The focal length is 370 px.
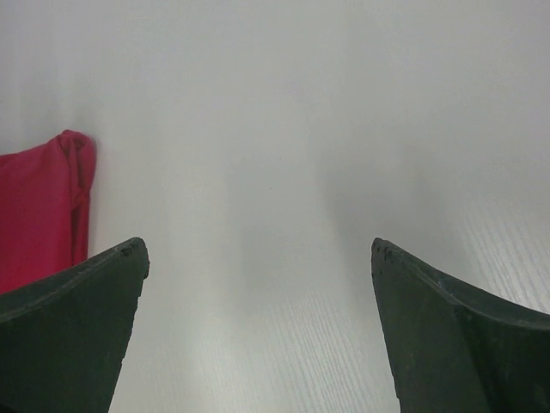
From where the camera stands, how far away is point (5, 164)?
0.402 meters

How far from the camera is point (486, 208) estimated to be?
0.217 meters

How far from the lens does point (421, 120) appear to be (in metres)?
0.240

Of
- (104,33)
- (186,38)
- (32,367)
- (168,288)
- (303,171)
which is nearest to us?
(32,367)

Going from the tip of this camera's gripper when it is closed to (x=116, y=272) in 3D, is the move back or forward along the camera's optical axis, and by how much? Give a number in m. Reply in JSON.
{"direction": "back", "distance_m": 0.028}

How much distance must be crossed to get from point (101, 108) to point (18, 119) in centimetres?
14.2

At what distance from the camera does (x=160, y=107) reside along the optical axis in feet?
1.105

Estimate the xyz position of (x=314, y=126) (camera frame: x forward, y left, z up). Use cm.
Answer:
(27.1, -2.9, 5.9)

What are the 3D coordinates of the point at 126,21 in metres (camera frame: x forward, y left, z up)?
(0.377, 0.154, 0.193)

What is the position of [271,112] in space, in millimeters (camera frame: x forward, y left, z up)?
(288, 3, 73)

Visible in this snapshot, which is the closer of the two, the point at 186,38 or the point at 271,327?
the point at 271,327

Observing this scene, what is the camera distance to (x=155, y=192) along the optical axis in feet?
1.063

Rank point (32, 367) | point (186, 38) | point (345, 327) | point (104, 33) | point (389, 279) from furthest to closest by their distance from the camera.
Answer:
point (104, 33) → point (186, 38) → point (345, 327) → point (389, 279) → point (32, 367)

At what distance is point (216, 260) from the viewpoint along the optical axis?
0.288 meters

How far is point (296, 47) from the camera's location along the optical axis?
28.8 cm

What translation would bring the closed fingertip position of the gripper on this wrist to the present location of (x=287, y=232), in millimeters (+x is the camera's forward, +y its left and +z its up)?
(117, -17, -2)

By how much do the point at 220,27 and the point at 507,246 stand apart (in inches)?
10.99

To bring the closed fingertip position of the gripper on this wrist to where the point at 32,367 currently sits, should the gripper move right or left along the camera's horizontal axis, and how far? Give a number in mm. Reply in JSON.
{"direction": "left", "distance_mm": 45}

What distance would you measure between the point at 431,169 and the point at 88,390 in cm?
21.4

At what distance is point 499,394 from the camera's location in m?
0.065

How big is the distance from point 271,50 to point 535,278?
24.0 cm

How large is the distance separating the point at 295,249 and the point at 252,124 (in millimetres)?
106

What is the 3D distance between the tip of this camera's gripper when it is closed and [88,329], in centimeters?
6.7

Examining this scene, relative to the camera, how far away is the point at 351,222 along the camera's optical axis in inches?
9.81

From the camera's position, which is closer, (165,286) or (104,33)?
(165,286)

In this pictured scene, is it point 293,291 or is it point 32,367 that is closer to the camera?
point 32,367

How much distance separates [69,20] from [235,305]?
386 mm
